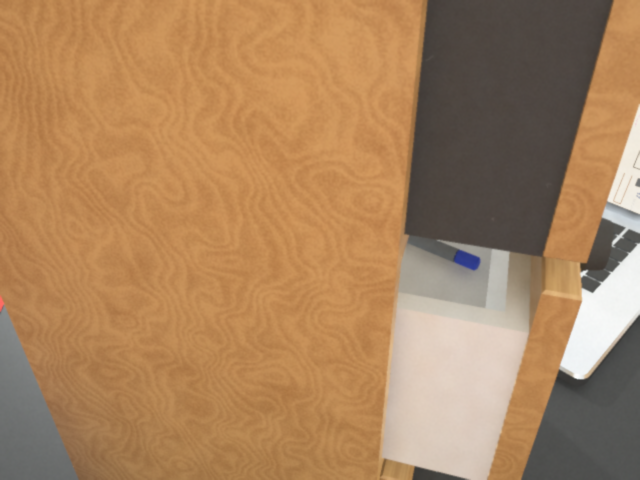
pixel (48, 329) camera depth - 25 centimeters
pixel (297, 305) depth value - 20 centimeters
pixel (63, 298) depth value - 24 centimeters
closer to camera (pixel (427, 476) vs pixel (378, 403)) - pixel (378, 403)
